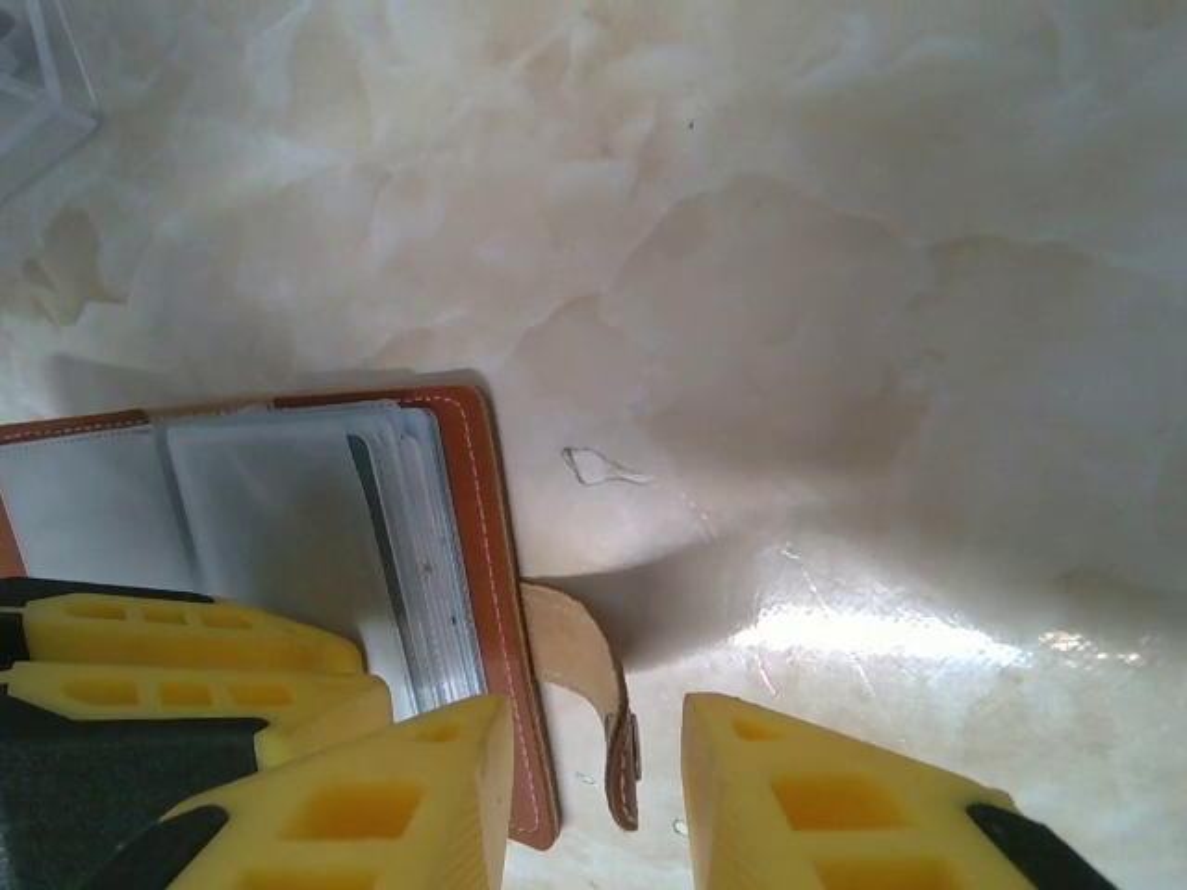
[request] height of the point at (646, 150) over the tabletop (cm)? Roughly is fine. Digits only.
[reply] 0
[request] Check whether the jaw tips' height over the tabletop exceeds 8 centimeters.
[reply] no
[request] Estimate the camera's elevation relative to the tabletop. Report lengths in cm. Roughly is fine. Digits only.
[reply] 11
